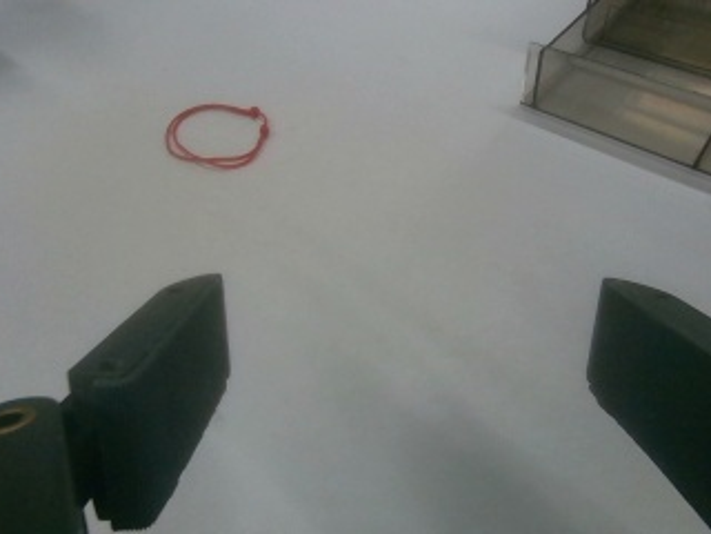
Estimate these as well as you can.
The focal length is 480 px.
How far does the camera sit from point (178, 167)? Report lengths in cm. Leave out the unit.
22.7

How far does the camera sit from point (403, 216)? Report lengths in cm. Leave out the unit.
19.3

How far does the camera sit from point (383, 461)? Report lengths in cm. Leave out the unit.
13.9

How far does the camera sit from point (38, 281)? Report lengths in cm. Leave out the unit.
19.4

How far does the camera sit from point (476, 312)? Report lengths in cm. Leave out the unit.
16.4

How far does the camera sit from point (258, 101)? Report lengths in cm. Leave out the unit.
25.1

